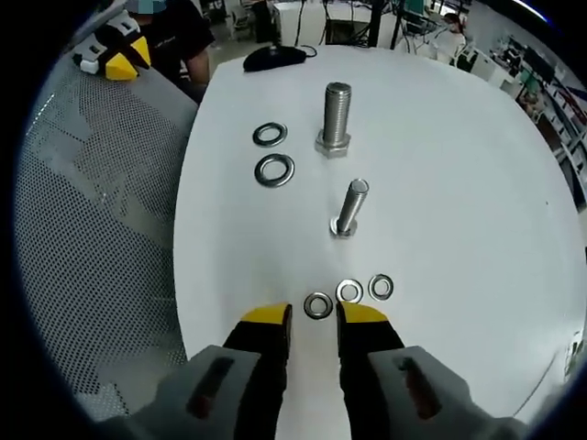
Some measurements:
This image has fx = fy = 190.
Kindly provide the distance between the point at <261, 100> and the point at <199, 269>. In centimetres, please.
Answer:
I'd say 21.1 centimetres.
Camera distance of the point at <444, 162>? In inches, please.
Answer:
Estimated at 6.5 inches.
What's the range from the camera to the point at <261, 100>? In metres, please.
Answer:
Roughly 0.212 metres from the viewpoint.
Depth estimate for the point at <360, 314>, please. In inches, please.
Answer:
Close to 3.4 inches.
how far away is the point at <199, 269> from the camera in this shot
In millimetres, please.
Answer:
The point at <199, 269> sits about 134 millimetres away.
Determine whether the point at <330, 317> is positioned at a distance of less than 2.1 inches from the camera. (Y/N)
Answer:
N
